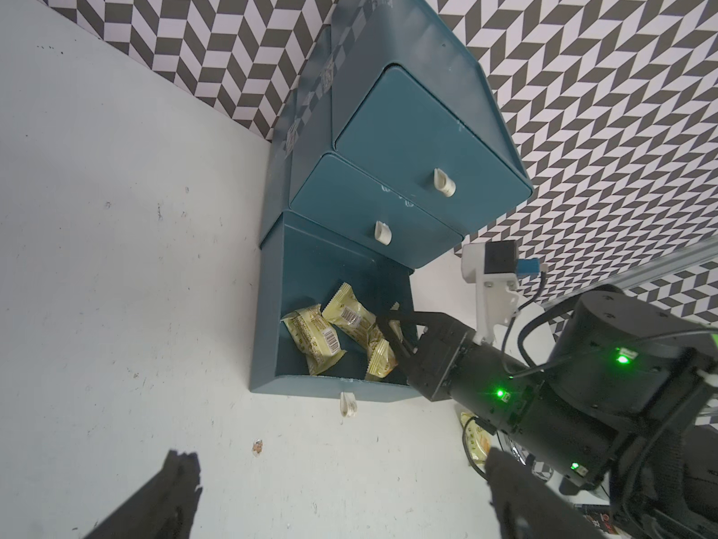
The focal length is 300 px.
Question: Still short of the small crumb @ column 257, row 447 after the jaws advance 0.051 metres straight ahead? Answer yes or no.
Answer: Yes

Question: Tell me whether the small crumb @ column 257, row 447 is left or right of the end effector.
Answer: Left

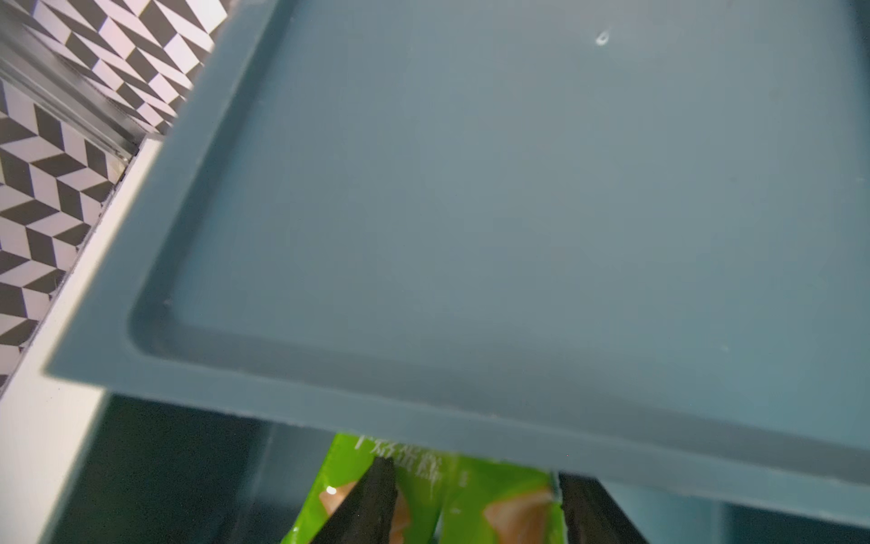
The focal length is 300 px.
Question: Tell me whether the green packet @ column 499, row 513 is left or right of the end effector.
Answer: Right

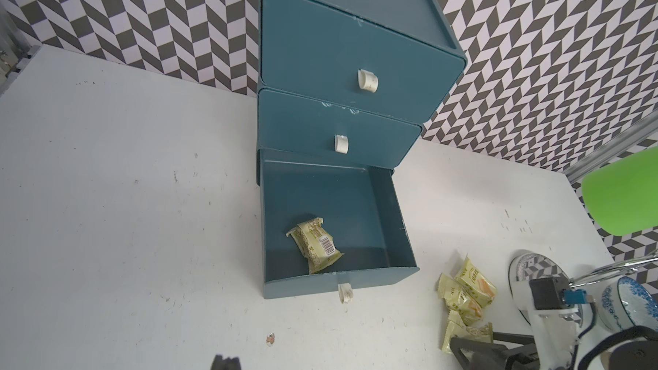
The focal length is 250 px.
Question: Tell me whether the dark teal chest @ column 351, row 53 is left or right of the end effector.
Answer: Right

